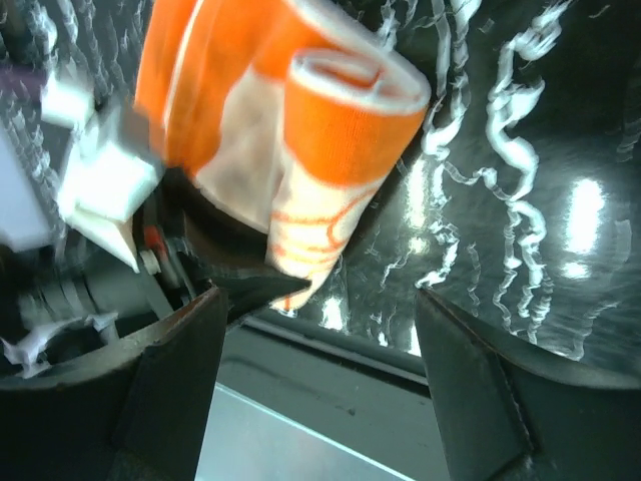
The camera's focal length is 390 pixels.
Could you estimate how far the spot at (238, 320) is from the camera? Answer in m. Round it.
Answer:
Roughly 0.29 m from the viewpoint.
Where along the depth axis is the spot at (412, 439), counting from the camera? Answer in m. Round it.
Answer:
Estimated at 0.37 m.
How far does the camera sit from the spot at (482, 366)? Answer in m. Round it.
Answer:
Maybe 0.09 m.
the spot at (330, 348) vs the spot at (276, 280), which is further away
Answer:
The spot at (330, 348).
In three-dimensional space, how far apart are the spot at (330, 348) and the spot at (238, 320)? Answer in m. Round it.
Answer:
roughly 0.13 m
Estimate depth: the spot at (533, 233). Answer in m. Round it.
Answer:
0.24 m, roughly.
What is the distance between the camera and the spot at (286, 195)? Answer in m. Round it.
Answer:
Somewhere near 0.24 m.
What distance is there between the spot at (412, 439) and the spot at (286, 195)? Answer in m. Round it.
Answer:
Roughly 0.27 m.
